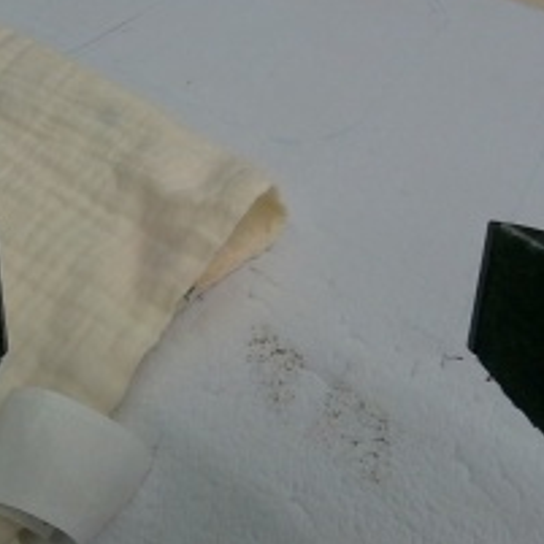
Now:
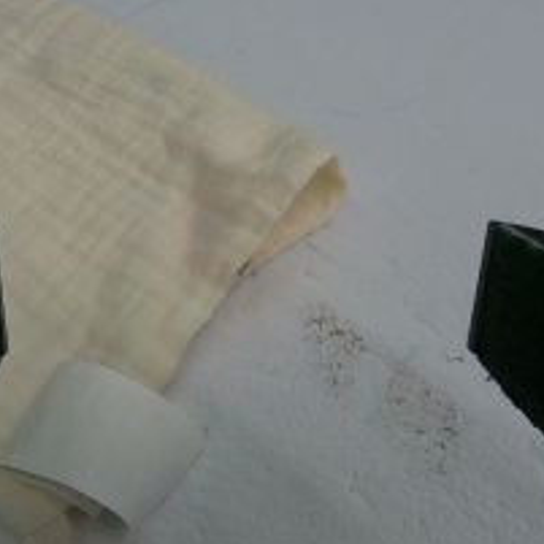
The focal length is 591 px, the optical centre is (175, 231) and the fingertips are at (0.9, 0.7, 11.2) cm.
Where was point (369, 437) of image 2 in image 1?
[308, 449]
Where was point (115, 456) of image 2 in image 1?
[65, 477]
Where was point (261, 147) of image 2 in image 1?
[206, 178]
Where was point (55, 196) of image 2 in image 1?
[7, 226]
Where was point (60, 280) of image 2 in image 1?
[13, 308]
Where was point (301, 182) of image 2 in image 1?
[243, 210]
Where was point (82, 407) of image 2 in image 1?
[33, 432]
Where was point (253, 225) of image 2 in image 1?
[197, 253]
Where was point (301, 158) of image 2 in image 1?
[242, 187]
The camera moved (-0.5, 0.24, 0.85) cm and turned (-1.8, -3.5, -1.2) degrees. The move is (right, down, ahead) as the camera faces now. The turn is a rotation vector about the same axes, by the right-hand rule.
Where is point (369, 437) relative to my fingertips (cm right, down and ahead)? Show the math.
Match in image 1: (308, 449)
Lens distortion: small
Corrected for the turn = (308, 449) rotated by (1.8, 3.5, 1.2) degrees = (340, 434)
Shift in x = 340 − 369 = -29 px
Pixels from centre = 340 − 175 = 165 px
Depth = (focal length × move right − pixels from centre × move ahead) ÷ shift = (591 × (-0.5) − 165 × 0.85) ÷ (-29) = (-295.5 − 140.25) ÷ (-29) = -435.75 ÷ (-29) = 15.0 cm
Right of the camera = (x − centre x) × depth ÷ focal length = (369 − 175) × 15.0 ÷ 591 = 4.9 cm
Down from the camera = (y − centre y) × depth ÷ focal length = (437 − 231) × 15.0 ÷ 591 = 5.2 cm
Offset = (right, down, depth) − fingertips = (4.9, 5.2, 15.0) − (0.9, 0.7, 11.2) = (4.0, 4.5, 3.8) cm
If I closed now, would that point be between the fingertips? no
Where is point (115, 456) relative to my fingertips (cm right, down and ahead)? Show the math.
Match in image 1: (65, 477)
Lens distortion: small
Corrected for the turn = (65, 477) rotated by (1.8, 3.5, 1.2) degrees = (98, 451)
Shift in x = 98 − 115 = -17 px
Pixels from centre = 98 − 175 = -77 px
Depth = (focal length × move right − pixels from centre × move ahead) ÷ shift = (591 × (-0.5) − (-77) × 0.85) ÷ (-17) = (-295.5 − (-65.45)) ÷ (-17) = -230.05 ÷ (-17) = 13.5 cm
Right of the camera = (x − centre x) × depth ÷ focal length = (115 − 175) × 13.5 ÷ 591 = -1.4 cm
Down from the camera = (y − centre y) × depth ÷ focal length = (456 − 231) × 13.5 ÷ 591 = 5.1 cm
Offset = (right, down, depth) − fingertips = (-1.4, 5.1, 13.5) − (0.9, 0.7, 11.2) = (-2.3, 4.4, 2.3) cm
If I closed now, would that point be between the fingertips? no
